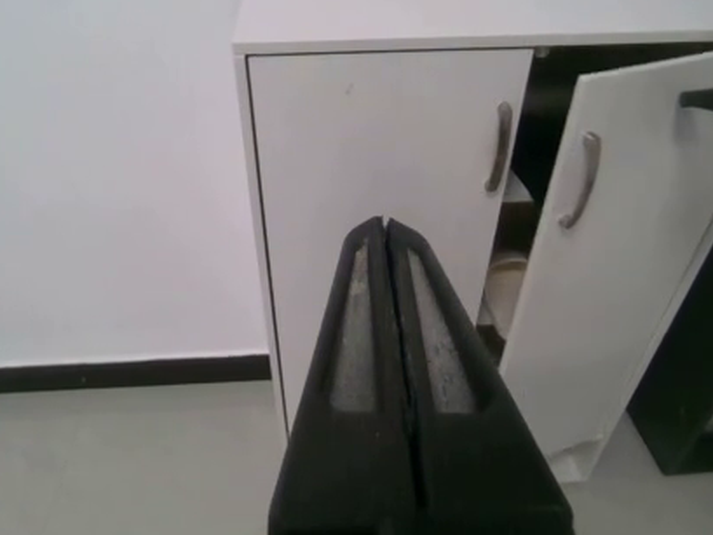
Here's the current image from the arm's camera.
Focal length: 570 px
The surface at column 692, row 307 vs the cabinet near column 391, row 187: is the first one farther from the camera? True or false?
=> True
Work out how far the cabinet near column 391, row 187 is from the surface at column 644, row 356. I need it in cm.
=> About 44.9 centimetres
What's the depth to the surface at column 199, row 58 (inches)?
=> About 27.8 inches
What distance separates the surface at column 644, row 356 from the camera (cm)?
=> About 75.5 centimetres
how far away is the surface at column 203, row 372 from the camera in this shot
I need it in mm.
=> About 1073 millimetres
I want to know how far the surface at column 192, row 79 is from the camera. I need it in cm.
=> About 72.2 centimetres
